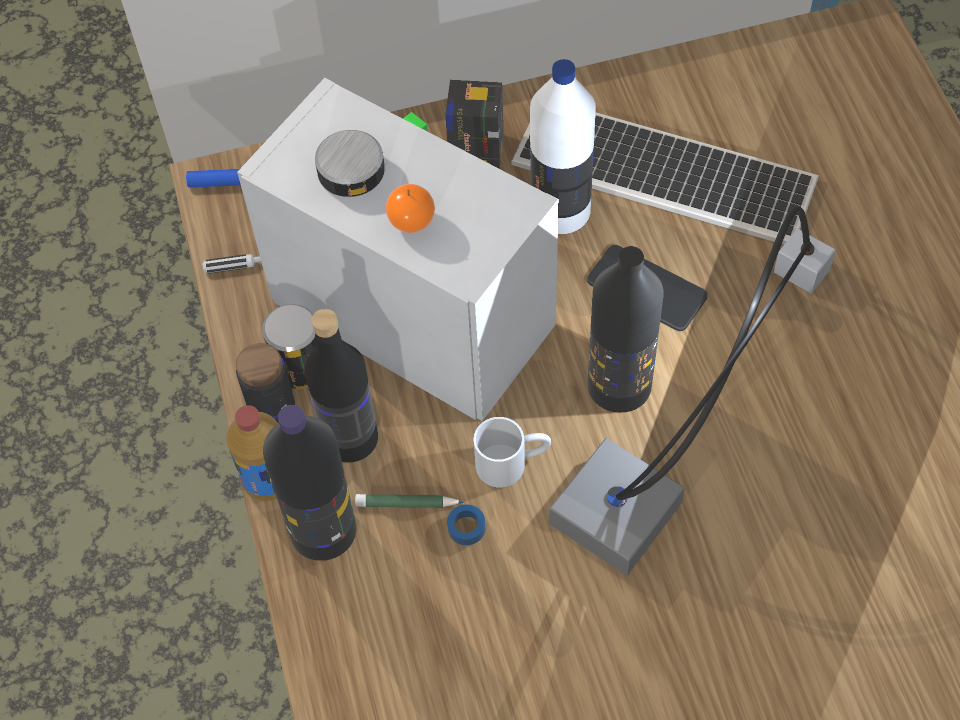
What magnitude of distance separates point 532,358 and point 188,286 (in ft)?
4.31

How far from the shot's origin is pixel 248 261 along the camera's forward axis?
2248 millimetres

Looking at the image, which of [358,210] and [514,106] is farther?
[514,106]

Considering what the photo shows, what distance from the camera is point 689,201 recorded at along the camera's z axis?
7.473 ft

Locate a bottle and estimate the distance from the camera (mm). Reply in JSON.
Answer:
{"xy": [563, 144], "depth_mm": 2097}

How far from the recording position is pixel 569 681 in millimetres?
1934

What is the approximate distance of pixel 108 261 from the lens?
3.32m

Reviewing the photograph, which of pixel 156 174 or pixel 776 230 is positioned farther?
pixel 156 174

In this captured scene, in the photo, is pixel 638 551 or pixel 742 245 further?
pixel 742 245

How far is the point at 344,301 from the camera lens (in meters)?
2.08

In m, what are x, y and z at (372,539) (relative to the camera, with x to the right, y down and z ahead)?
(-0.140, 0.234, 2.040)

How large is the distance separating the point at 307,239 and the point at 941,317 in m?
0.89

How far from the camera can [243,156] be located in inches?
93.19

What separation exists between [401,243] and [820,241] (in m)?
0.63

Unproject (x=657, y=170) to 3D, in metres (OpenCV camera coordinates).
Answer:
(0.262, -0.279, 2.308)

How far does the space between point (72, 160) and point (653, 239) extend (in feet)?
5.52

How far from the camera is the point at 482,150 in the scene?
2.30m

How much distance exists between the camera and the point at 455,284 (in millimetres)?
1885
